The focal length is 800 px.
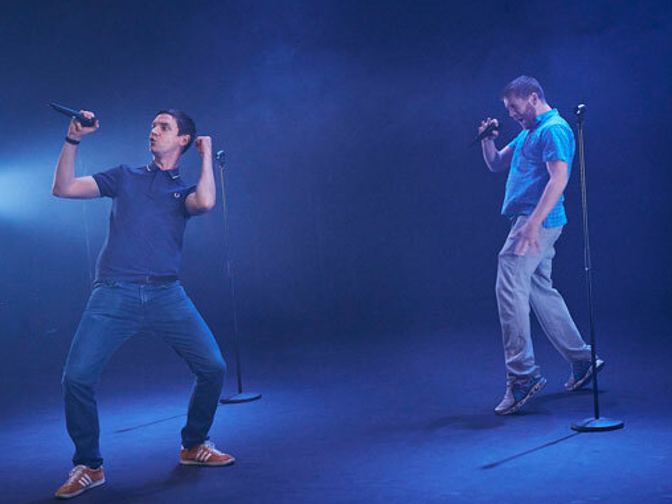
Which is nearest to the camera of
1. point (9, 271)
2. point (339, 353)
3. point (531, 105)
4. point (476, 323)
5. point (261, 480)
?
point (261, 480)

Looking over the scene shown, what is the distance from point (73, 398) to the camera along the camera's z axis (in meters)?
2.97

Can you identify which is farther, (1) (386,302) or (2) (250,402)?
(1) (386,302)

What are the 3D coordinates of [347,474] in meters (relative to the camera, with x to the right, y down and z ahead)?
(0.04, 0.85, 3.07)

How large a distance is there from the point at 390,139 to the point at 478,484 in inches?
223

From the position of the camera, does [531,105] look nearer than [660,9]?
Yes

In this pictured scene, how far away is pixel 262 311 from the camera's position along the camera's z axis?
8.72m

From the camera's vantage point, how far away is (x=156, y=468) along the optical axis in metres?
3.31

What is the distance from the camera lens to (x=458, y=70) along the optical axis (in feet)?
25.1

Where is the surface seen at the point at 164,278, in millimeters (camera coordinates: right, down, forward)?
(-691, 107, 3201)

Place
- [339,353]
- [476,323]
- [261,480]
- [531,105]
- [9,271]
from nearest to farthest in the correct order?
[261,480]
[531,105]
[339,353]
[476,323]
[9,271]

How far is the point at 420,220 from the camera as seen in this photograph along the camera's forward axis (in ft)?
26.6

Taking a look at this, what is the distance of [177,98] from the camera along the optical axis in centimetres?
851

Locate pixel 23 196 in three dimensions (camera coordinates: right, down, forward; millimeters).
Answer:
(-3544, -629, 8952)

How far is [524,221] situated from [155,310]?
6.18ft

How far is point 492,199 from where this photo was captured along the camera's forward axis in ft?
25.6

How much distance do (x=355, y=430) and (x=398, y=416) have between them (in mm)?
338

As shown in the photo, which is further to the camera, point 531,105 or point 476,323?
point 476,323

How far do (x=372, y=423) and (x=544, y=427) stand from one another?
832 mm

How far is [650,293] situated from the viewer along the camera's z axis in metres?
7.21

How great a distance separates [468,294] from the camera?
7.99 metres

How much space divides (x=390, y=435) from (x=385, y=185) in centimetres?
479

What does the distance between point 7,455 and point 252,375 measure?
84.8 inches
